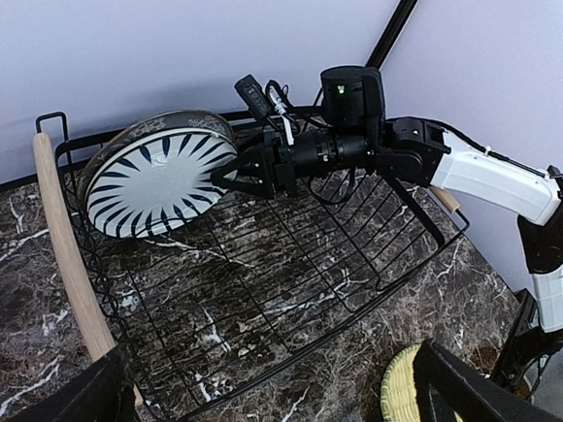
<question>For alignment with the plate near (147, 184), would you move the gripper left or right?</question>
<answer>In this image, the plate sits on the gripper's left.</answer>
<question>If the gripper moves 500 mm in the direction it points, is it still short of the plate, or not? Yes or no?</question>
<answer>no</answer>
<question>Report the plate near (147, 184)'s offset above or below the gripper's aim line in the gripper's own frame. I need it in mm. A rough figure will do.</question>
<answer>The up/down move of the end effector in its own frame that lines it up with the plate near (147, 184) is 64 mm down.</answer>
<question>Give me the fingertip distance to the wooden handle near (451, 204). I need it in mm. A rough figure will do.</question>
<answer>From the end effector fingertips to the wooden handle near (451, 204) it is 411 mm.</answer>
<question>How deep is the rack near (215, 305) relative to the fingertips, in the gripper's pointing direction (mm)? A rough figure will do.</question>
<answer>The approach depth from the fingertips to the rack is about 261 mm.</answer>
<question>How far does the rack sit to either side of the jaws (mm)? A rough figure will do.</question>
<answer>For the fingers to line up with the rack, the hand should shift 72 mm left.</answer>
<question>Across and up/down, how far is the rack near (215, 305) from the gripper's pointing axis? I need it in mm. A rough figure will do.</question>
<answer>The in-plane displacement from the gripper axis to the rack near (215, 305) amounts to 72 mm left and 224 mm down.</answer>
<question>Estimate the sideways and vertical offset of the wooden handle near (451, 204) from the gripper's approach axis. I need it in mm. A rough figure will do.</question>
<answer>In gripper coordinates, pointing the fingers straight at the wooden handle near (451, 204) calls for a shift of 252 mm right and 99 mm down.</answer>
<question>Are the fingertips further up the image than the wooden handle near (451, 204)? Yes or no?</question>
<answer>No.</answer>
